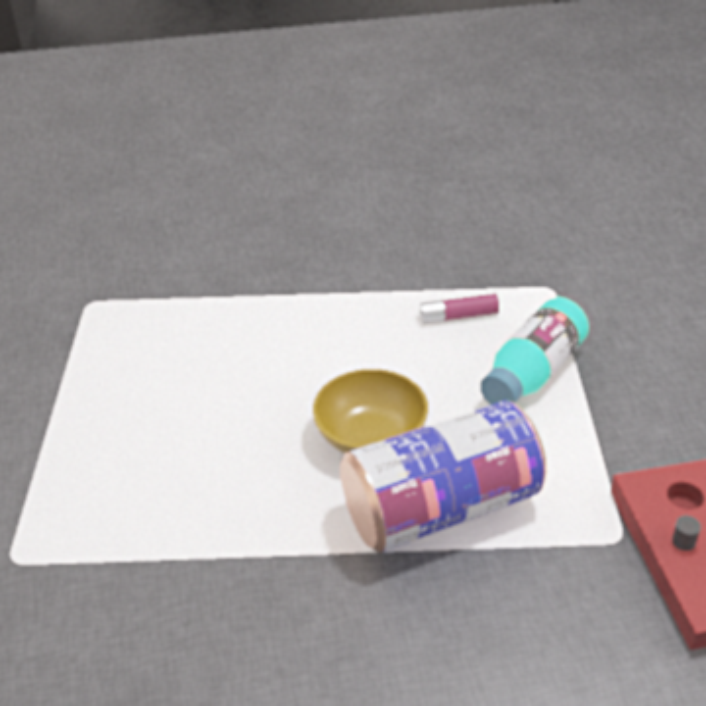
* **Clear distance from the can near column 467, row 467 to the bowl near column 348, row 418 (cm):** 0.8
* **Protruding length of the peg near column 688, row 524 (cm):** 1.6
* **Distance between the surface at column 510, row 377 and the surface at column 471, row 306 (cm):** 11.3
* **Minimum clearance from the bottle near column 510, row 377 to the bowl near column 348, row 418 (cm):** 4.3
